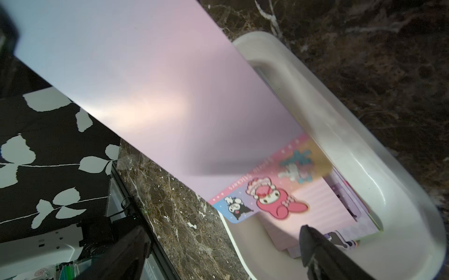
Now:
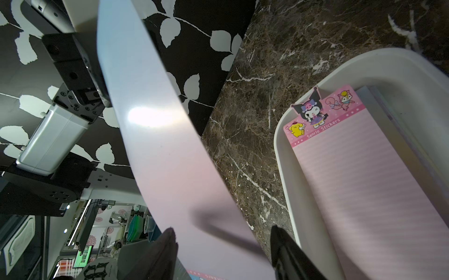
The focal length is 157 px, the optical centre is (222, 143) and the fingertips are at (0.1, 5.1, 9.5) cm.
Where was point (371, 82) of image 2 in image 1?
[254, 63]
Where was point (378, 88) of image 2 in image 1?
[260, 69]
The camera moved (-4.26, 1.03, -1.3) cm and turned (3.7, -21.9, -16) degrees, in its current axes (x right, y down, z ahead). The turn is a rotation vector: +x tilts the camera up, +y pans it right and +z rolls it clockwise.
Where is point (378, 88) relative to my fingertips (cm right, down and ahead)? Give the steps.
Same point in image 1: (260, 69)
Lens distortion: small
Corrected for the turn = (260, 69) rotated by (-3.7, 21.9, 16) degrees = (354, 91)
Parallax in x = 354 − 378 = -24 px
Pixels from centre = 354 − 222 = 132 px
Depth = (focal length × move right − pixels from centre × move ahead) / parallax = (157 × (-4.26) − 132 × (-1.3)) / (-24) = (-668.82 − (-171.6)) / (-24) = -497.22 / (-24) = 20.7 cm
Right of the camera ≈ 20.6 cm
Down from the camera ≈ -6.8 cm
From the fingertips = (right, down, depth) − fingertips = (20.6, -6.8, 20.7) − (0.1, 5.1, 9.5) = (20.5, -11.9, 11.2) cm
Would closing now pinch that exact spot? no
